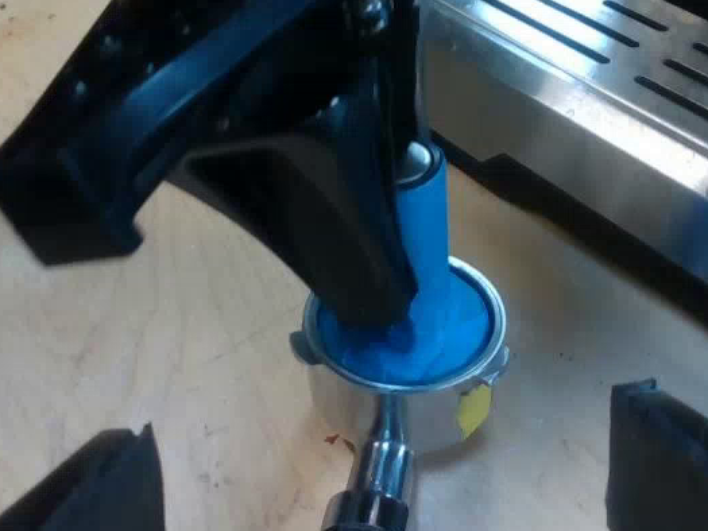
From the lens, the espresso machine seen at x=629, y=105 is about 276 mm away.
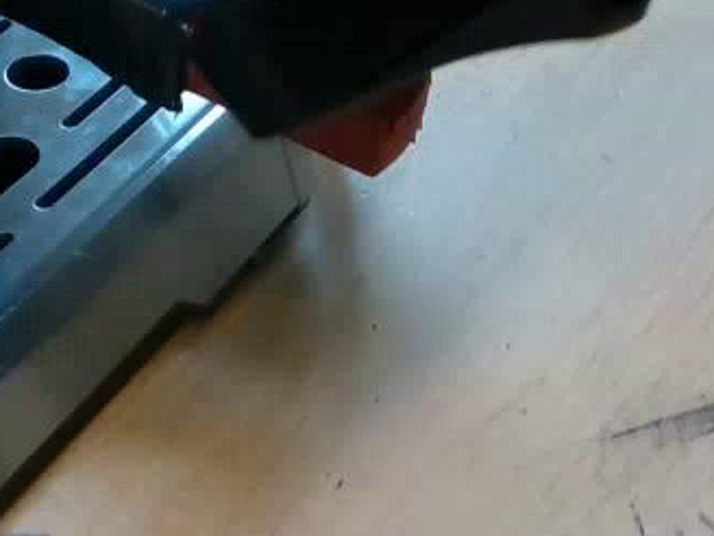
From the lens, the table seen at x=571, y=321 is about 425 mm away.
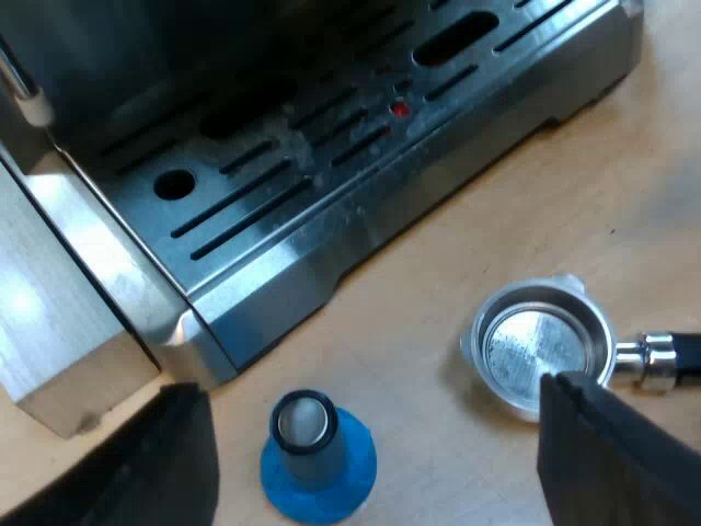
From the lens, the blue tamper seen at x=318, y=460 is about 240 mm away.
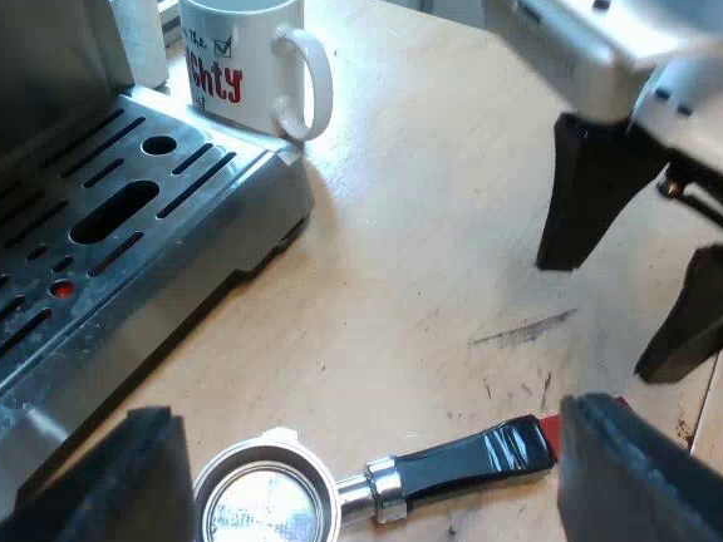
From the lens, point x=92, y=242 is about 381 mm away.
